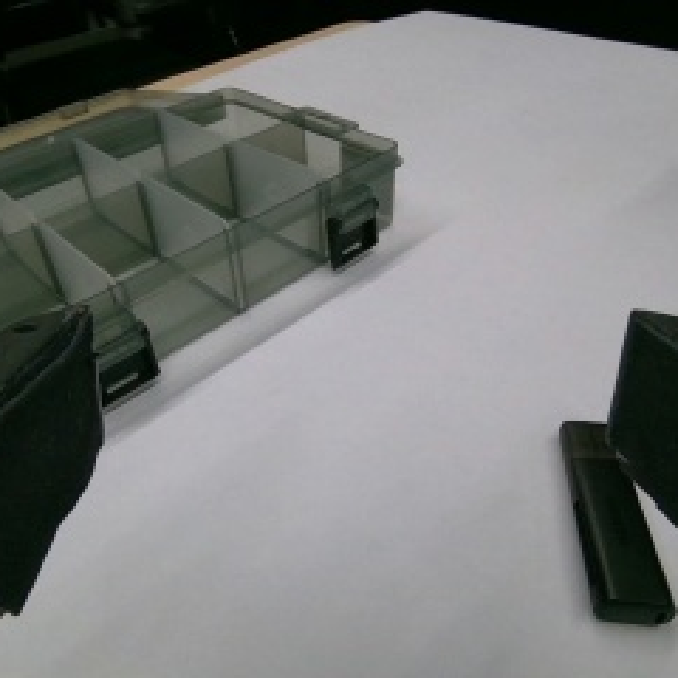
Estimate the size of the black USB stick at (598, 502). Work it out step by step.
Physical size: about 6.0 cm
Opposite edges: (572, 423), (639, 624)
Apparent size = sqrt((639 - 572)^2 + (624 - 423)^2) = 212 px
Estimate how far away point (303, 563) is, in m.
0.169
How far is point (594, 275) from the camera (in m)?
0.264
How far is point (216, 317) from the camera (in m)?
0.246
